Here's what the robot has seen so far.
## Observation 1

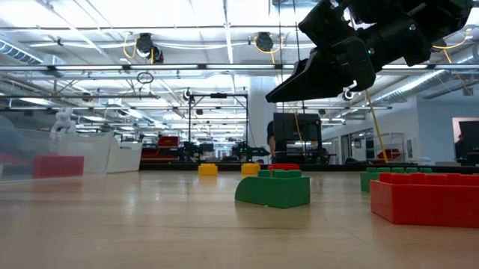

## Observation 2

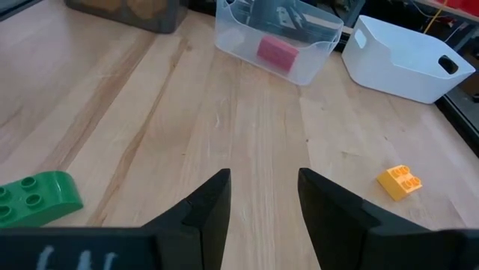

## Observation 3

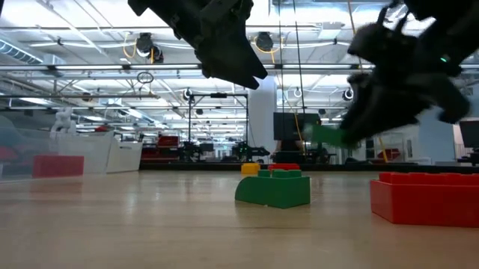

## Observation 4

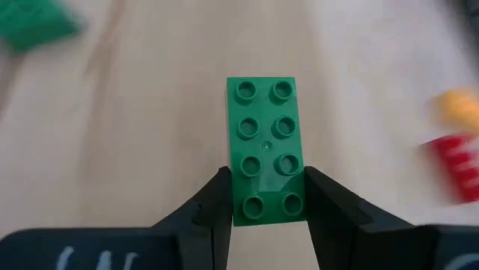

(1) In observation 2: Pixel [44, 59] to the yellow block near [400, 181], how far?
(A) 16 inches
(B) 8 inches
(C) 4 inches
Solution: (A)
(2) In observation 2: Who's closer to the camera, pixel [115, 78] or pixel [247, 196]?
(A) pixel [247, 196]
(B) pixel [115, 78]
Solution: (A)
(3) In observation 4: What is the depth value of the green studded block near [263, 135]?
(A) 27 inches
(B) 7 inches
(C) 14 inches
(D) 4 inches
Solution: (D)
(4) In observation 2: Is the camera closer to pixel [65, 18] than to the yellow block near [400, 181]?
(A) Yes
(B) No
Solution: (B)
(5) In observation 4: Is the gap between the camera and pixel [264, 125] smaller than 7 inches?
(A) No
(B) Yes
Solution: (B)
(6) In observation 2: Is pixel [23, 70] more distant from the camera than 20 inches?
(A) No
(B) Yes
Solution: (A)
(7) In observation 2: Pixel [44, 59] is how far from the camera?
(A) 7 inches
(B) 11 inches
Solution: (B)
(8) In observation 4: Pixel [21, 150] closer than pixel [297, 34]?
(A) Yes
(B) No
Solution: (A)
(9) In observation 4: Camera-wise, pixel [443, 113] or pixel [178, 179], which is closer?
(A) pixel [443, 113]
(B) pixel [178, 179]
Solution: (B)
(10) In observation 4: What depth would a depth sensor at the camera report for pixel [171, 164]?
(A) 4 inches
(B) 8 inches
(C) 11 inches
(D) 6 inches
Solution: (D)
